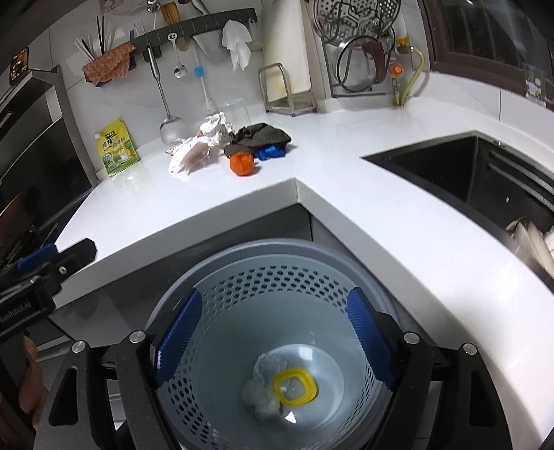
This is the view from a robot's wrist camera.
Check whether the distance from the camera to the grey perforated bin near (274, 246) exceeds 600 mm.
No
Report the depth value at the dark sink near (456, 171). Give it in millimeters.
352
Depth to the spot at (201, 203), please. Give it in millimeters.
258
Nearer to camera: the spot at (315, 283), or the spot at (146, 342)?
spot at (146, 342)
